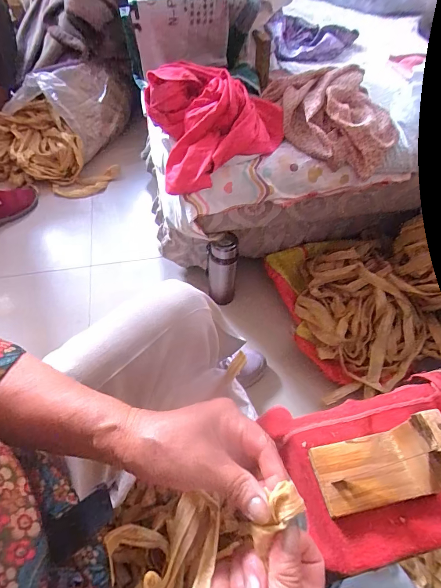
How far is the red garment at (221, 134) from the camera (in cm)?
65.5
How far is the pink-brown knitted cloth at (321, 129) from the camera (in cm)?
69.9
